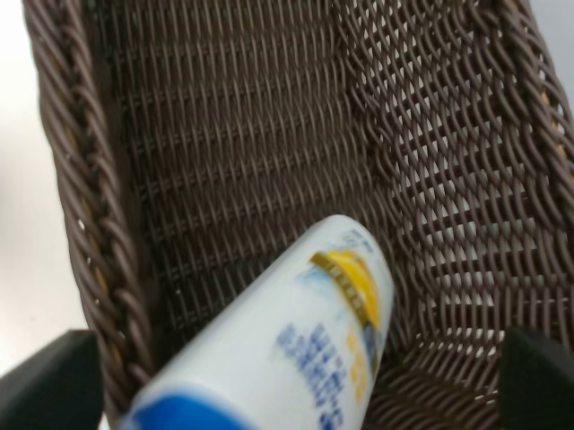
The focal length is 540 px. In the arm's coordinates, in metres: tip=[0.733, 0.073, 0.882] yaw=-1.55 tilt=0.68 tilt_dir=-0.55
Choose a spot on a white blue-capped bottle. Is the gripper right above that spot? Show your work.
White blue-capped bottle: pixel (300, 323)
Where the gripper would land: (246, 346)
Error right in the picture ≈ 0.022 m
Error up in the picture ≈ 0.006 m
Picture right, in the arm's axes = (cos(yaw), sin(yaw)) = (cos(-1.55), sin(-1.55)) = (0.021, -1.000)
Picture up, in the arm's axes = (-sin(yaw), cos(yaw)) = (1.000, 0.021)
Move = error right × picture right + error up × picture up = 0.022 × (0.021, -1.000) + 0.006 × (1.000, 0.021) = (0.006, -0.022) m
New position = tip + move = (0.733, 0.073) + (0.006, -0.022) = (0.739, 0.051) m
Distance to move = √(0.006² + (-0.022)²) = 0.023 m
Lined up (within 0.02 m)? 0.023 ≥ 0.02, so no
